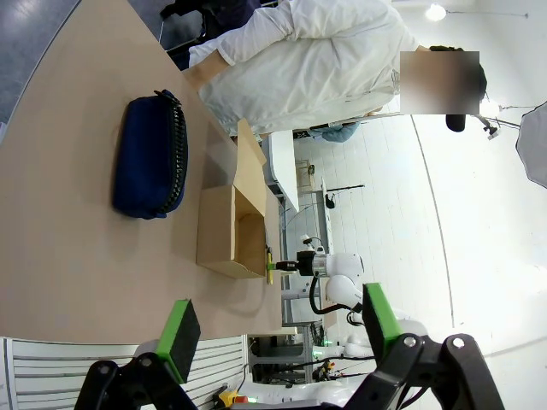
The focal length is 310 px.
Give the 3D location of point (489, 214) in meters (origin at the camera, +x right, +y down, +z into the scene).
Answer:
(3.059, 0.069, 3.673)

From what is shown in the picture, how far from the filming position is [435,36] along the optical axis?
4.160 m

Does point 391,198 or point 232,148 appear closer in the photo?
point 232,148

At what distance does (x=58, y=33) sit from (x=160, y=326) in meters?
0.508

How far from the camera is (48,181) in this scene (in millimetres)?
315

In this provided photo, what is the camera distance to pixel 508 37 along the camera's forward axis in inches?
145.00

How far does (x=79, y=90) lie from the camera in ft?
1.209

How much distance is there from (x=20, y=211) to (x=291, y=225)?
4.030m

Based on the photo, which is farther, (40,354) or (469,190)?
(469,190)

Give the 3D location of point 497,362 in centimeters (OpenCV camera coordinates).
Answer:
(299.8, 204.8, 301.3)

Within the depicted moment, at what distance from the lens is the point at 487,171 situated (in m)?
3.818

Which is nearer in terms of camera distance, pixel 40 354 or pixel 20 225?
pixel 20 225

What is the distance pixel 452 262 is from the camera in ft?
12.138

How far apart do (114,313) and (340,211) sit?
13.637 feet

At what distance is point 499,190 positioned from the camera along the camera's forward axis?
3687mm

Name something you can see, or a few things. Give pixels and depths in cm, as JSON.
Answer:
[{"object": "navy zippered pouch", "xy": [149, 157], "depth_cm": 46.7}]

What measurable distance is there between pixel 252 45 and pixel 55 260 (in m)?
0.741

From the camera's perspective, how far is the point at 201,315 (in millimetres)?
649
